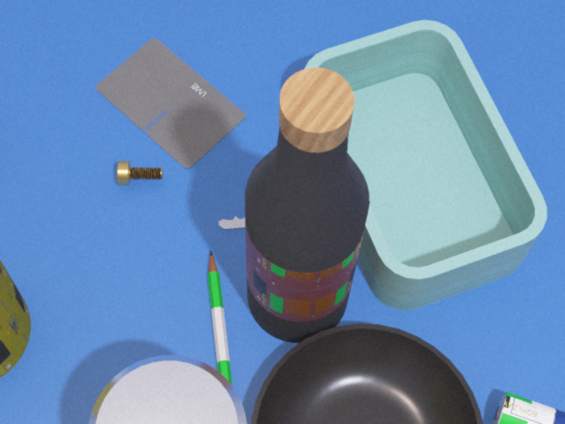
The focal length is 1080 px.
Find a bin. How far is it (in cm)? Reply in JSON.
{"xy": [433, 167], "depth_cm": 67.5}
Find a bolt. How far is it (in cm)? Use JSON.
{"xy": [135, 173], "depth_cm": 66.0}
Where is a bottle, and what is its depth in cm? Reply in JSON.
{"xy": [305, 211], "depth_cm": 48.2}
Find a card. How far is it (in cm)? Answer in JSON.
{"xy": [170, 102], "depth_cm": 69.2}
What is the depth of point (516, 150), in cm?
62.4
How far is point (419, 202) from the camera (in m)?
0.665
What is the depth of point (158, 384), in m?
0.505
